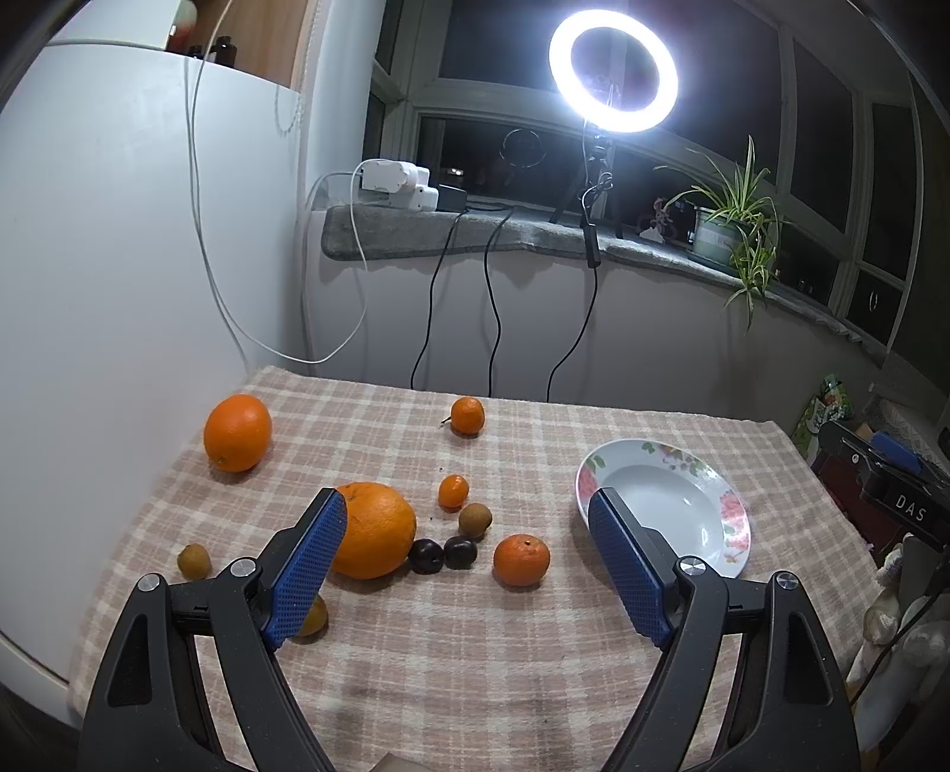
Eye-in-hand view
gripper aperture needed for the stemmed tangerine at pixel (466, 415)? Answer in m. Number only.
0.037
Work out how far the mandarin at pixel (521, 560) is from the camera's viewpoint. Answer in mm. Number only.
222
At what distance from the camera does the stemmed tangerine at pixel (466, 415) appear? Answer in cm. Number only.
36.2
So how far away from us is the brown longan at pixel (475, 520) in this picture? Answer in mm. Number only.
262
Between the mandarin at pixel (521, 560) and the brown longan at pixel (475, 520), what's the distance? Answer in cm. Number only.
5.2
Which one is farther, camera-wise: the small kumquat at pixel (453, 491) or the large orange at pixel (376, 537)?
small kumquat
